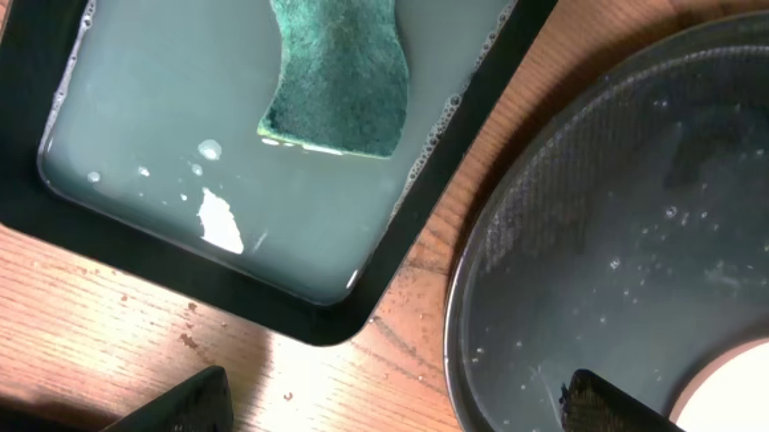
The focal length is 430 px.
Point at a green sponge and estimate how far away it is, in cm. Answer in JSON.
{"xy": [336, 73], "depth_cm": 19.5}
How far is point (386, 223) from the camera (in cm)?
24.7
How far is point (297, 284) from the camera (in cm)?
25.3
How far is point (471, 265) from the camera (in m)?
0.267
